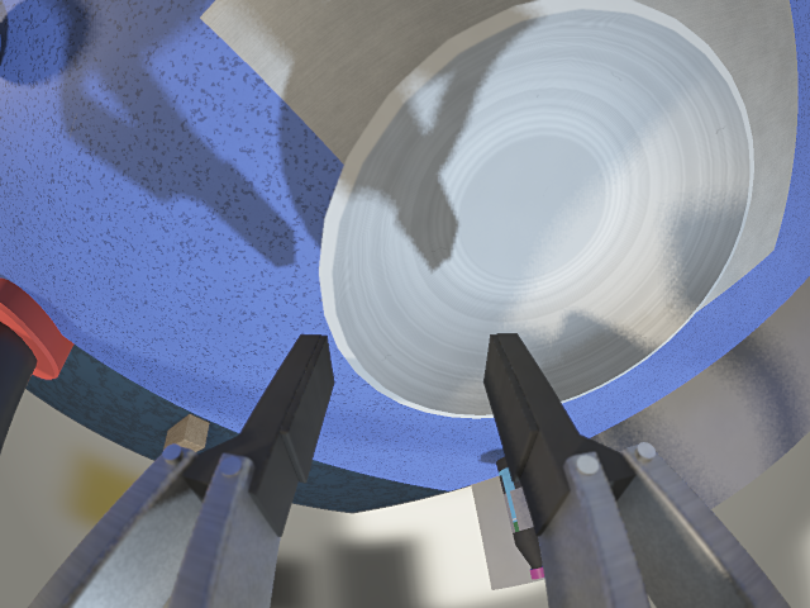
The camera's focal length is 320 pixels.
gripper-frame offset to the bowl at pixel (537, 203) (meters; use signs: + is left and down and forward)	[-0.049, -0.048, +0.031]
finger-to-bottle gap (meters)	0.320
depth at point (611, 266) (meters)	0.129
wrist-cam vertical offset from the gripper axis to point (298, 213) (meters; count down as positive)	-0.044
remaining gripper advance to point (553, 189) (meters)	0.029
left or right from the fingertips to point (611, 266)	right
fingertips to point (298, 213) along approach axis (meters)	0.027
